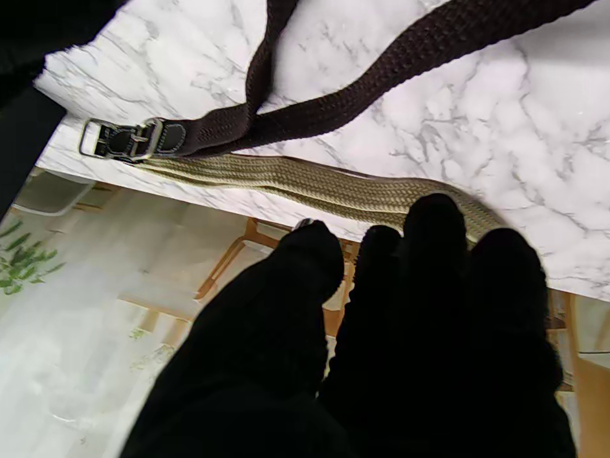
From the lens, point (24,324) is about 699 mm away.
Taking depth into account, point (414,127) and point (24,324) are 792 mm apart.
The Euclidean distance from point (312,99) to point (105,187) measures 758 mm.
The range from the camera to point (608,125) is 178 mm.
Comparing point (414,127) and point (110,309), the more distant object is point (110,309).
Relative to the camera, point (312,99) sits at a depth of 250 mm.
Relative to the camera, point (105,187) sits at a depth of 855 mm.
